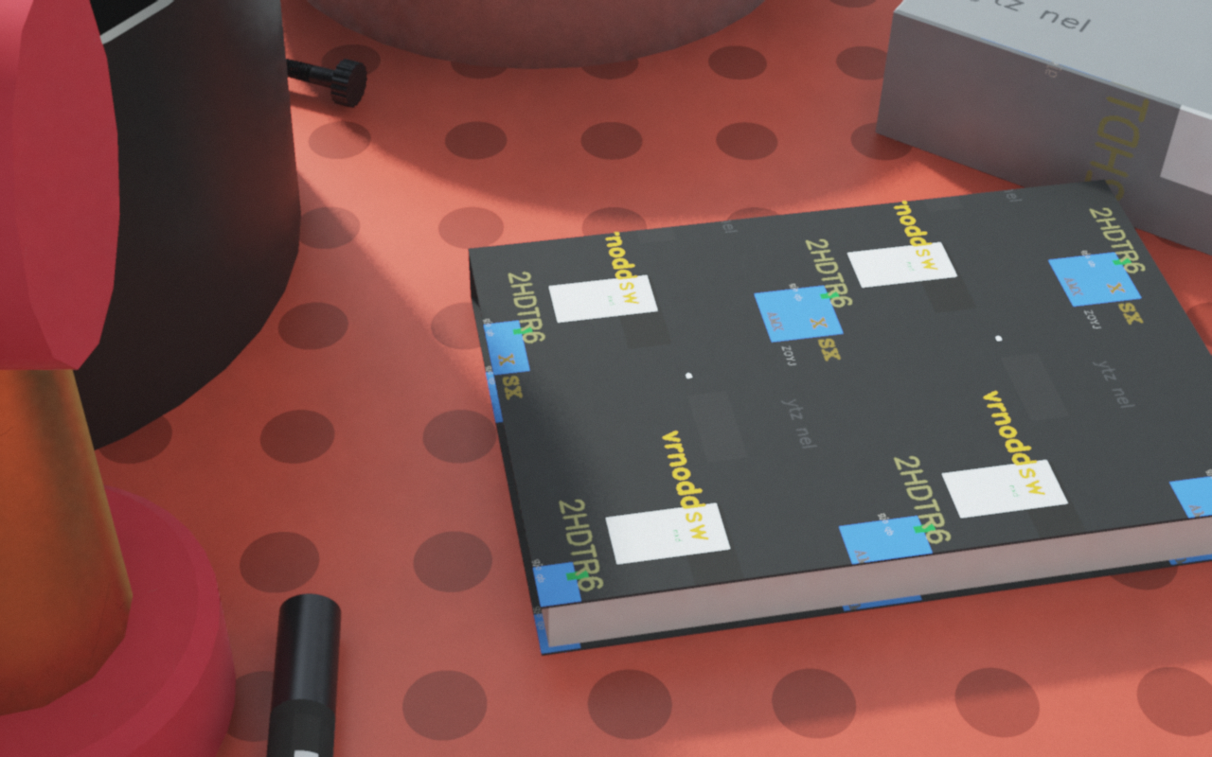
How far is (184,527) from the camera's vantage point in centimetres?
40.3

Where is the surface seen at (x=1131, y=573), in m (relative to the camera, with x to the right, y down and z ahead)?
(0.127, 0.047, 0.439)

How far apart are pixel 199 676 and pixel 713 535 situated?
0.398 ft

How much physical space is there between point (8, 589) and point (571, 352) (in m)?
0.168

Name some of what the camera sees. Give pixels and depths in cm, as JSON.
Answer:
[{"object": "bolt", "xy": [337, 79], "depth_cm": 55.8}]

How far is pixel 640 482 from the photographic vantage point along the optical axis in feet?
1.420

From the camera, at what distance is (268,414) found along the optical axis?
472 millimetres

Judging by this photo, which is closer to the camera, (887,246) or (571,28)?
(887,246)

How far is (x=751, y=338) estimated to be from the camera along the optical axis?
1.539ft

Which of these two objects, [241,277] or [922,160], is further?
[922,160]

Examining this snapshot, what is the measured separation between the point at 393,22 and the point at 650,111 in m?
0.086

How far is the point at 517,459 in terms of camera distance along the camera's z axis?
17.22 inches

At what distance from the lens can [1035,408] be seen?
453 mm

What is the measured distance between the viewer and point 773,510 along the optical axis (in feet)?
1.401

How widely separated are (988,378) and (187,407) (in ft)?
0.681

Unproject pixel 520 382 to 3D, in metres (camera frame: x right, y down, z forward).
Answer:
(-0.022, 0.001, 0.456)

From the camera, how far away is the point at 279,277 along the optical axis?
0.500 meters

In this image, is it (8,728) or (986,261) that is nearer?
(8,728)
